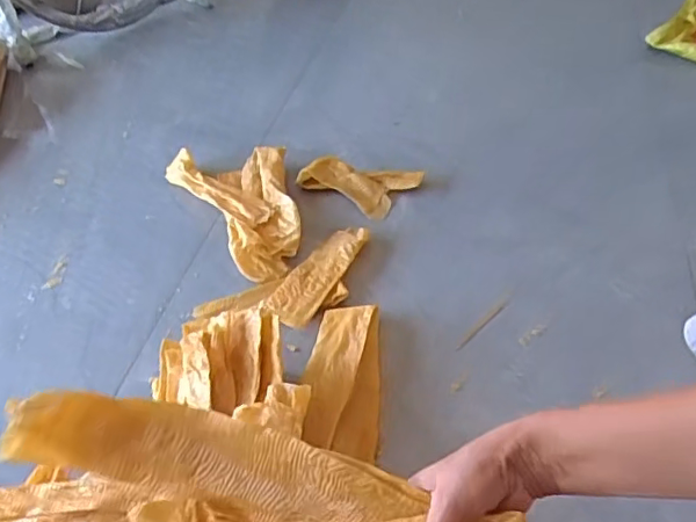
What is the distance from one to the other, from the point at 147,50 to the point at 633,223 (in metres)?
1.294

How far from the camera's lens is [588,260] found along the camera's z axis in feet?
3.319

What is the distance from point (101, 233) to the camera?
3.803 feet

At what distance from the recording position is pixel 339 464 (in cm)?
45.2

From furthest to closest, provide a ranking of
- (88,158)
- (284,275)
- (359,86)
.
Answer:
(359,86) > (88,158) > (284,275)

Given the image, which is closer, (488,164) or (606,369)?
(606,369)

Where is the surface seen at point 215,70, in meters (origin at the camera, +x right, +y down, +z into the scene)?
(-0.334, -0.480, 1.666)

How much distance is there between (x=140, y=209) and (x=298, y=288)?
0.398 m

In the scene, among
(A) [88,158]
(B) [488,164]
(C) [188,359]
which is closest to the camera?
(C) [188,359]

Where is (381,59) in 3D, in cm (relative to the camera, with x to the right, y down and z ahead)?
(7.4, -45.0, 147.8)

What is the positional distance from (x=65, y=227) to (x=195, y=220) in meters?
0.242

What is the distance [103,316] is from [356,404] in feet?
1.444

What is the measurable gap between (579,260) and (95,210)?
33.44 inches

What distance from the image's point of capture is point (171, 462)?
1.633 ft

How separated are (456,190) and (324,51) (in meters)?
0.512

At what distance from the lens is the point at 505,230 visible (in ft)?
3.530

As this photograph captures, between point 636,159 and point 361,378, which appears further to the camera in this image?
point 636,159

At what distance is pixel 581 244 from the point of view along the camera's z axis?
40.99 inches

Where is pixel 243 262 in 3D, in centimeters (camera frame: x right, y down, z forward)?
(-16.6, 0.3, 104.8)

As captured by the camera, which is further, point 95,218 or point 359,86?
point 359,86

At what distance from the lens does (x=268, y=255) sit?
1047 millimetres

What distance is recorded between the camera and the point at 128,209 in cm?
121.0

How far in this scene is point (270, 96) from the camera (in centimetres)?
157.5
